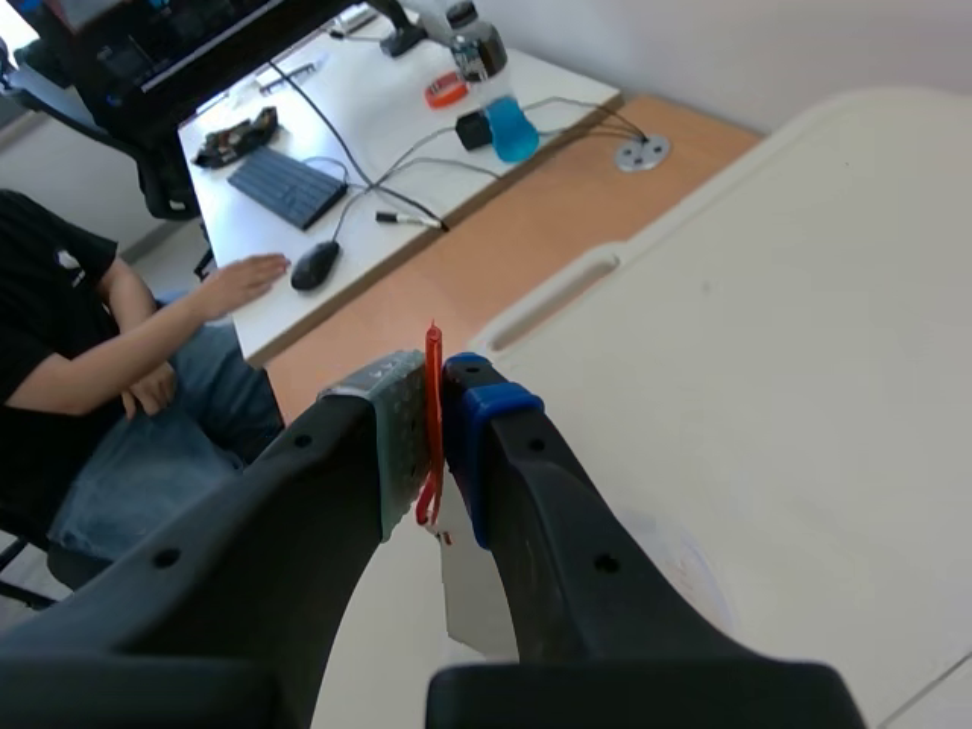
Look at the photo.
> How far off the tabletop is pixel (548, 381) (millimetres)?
0 millimeters
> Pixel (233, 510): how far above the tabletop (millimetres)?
231 millimeters
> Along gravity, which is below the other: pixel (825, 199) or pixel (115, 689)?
pixel (825, 199)
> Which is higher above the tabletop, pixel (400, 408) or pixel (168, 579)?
pixel (168, 579)
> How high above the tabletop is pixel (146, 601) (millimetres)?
240 millimeters
